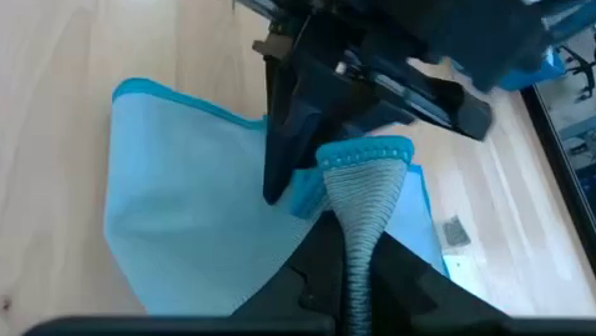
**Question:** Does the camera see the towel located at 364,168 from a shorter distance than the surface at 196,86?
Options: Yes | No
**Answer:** Yes

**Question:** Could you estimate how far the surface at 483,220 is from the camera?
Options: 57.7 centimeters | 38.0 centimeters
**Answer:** 38.0 centimeters

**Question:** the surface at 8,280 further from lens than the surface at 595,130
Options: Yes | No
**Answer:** No

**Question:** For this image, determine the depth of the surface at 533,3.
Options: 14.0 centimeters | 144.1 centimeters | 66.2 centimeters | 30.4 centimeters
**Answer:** 14.0 centimeters

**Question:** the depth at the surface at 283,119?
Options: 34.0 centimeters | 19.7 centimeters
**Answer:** 19.7 centimeters

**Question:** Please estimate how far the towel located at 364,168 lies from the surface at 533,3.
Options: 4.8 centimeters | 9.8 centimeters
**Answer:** 9.8 centimeters

